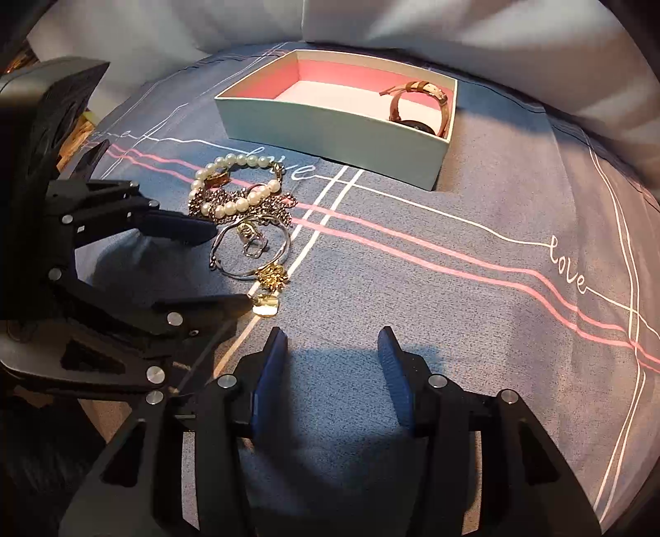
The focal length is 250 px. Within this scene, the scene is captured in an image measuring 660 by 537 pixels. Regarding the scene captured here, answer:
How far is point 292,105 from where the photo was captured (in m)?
0.160

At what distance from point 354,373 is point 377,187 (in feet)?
0.425

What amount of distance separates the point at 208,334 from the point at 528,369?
0.183m

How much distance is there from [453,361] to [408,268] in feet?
0.197

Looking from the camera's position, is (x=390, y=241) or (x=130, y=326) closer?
(x=130, y=326)

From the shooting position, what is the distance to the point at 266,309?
137mm

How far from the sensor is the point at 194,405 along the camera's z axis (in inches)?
2.40

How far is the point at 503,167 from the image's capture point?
0.182m

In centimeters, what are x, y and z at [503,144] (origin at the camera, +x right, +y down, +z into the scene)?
(18.5, -13.0, 19.8)

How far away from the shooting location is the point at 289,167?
193 mm

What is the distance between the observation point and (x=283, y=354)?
0.369ft

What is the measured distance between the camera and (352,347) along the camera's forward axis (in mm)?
123

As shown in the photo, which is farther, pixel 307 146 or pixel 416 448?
pixel 307 146

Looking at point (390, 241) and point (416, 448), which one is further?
point (390, 241)

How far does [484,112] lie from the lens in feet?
0.744

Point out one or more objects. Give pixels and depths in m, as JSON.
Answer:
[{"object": "box", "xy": [330, 124], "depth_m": 0.164}, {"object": "blue-grey bedspread", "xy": [474, 289], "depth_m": 0.129}]

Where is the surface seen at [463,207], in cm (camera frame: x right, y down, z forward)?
(9.9, -4.4, 16.4)

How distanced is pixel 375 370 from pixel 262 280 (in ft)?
0.267
